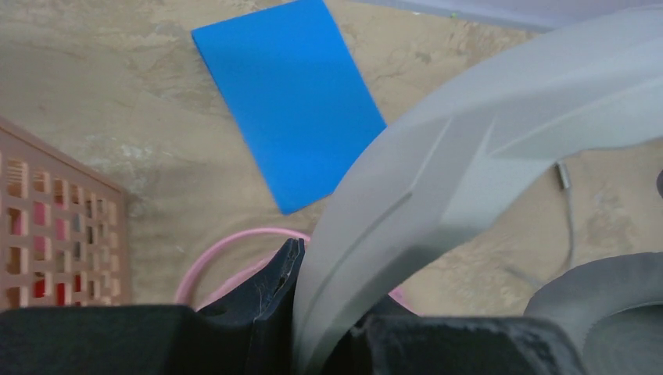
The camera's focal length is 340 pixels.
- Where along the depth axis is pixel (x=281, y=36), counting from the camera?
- 38.7 cm
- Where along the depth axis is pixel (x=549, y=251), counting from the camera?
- 42.1 cm
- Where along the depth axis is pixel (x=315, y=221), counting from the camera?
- 36.3 cm
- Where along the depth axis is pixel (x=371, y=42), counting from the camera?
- 43.2 cm
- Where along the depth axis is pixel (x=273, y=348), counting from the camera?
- 6.2 cm
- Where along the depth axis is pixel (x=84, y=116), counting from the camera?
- 33.6 cm
